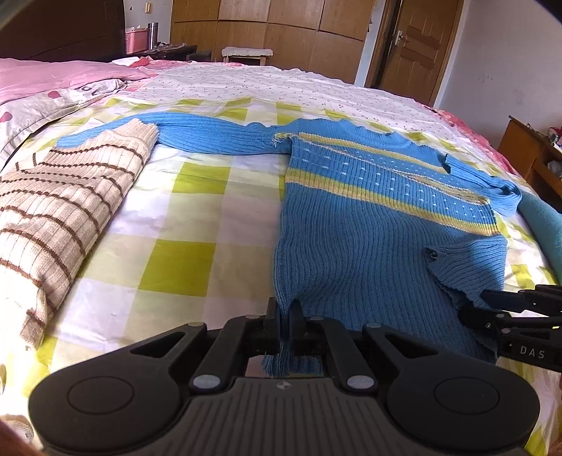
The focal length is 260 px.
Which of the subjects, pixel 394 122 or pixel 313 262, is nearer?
pixel 313 262

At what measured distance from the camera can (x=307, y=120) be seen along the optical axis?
41.9 cm

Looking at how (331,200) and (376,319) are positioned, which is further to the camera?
(331,200)

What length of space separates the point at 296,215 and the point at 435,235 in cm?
16.2

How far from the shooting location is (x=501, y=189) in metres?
0.385

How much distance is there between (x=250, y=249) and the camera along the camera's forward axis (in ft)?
0.746

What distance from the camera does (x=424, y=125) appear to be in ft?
2.317

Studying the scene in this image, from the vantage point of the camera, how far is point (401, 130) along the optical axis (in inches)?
23.61

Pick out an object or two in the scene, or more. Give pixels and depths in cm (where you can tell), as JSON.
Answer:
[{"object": "blue knit sweater", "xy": [379, 224], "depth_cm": 25.7}, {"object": "teal cloth", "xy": [541, 218]}, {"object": "wooden cabinet", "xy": [534, 154]}, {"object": "checked bed sheet", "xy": [197, 224], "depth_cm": 23.7}]

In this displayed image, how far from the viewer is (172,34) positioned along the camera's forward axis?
161.0cm

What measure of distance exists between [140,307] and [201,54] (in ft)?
5.506

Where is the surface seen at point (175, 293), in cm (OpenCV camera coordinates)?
(-8.2, 3.8, 18.5)

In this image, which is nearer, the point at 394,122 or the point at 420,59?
the point at 394,122

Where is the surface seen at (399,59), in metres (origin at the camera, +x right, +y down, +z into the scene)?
(1.220, -1.936, 2.043)

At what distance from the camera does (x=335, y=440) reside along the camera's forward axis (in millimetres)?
41

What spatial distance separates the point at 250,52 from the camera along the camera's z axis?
1.560 meters

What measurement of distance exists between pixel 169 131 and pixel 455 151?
0.685 meters

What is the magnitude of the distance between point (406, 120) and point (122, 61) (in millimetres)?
1281
